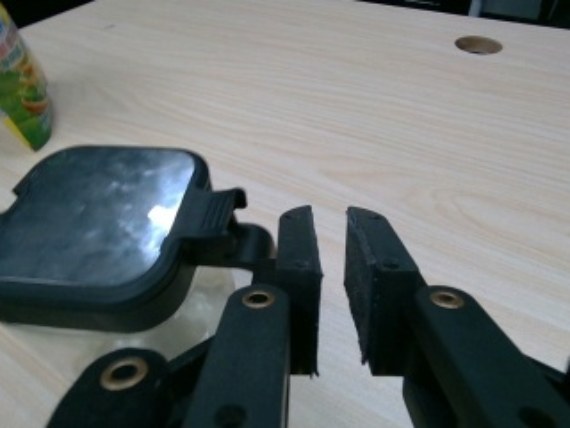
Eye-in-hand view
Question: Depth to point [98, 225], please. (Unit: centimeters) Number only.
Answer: 13.2

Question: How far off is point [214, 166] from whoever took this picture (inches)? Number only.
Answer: 11.6

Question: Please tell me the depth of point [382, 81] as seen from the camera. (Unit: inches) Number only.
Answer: 14.6

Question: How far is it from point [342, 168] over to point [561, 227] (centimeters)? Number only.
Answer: 14.4

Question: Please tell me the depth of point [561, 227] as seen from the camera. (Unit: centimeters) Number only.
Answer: 23.3

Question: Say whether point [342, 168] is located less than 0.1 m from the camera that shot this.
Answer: No

